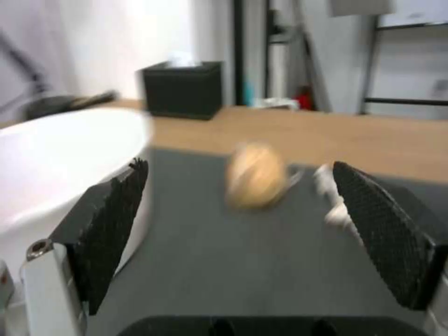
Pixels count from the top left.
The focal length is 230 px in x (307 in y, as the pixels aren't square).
### For the yellowish wad, is its width over 14 centimeters?
no

